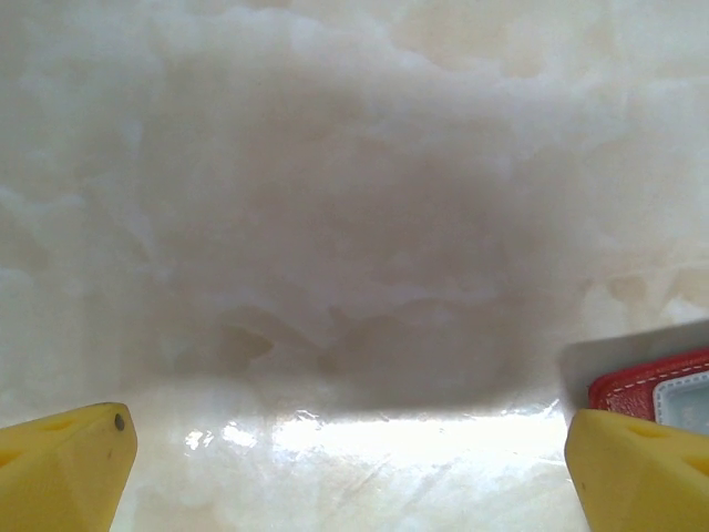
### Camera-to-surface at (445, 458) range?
Approx. 114 millimetres.

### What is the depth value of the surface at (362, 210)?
Approx. 103 millimetres.

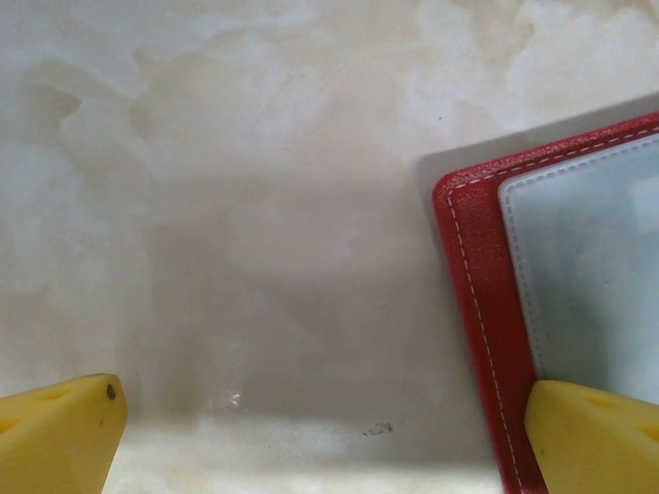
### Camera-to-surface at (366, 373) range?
Approx. 98 millimetres.

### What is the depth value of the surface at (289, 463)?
Approx. 103 millimetres.

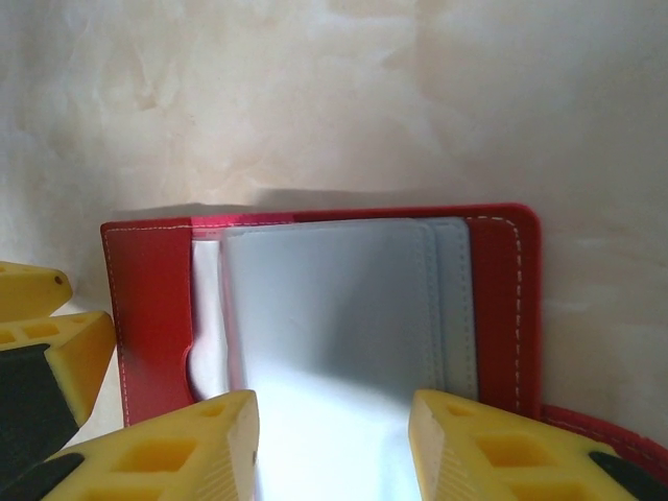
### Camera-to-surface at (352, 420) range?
Approx. 108 millimetres.

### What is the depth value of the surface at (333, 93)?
Approx. 99 millimetres.

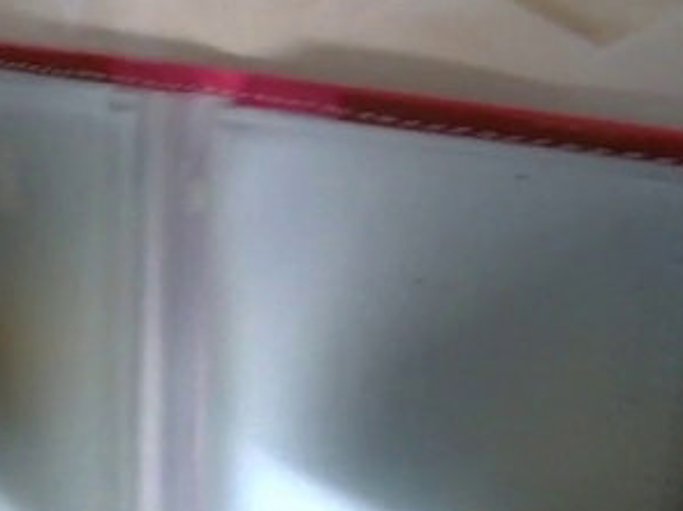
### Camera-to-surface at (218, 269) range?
Approx. 119 millimetres.

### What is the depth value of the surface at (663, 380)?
Approx. 88 millimetres.

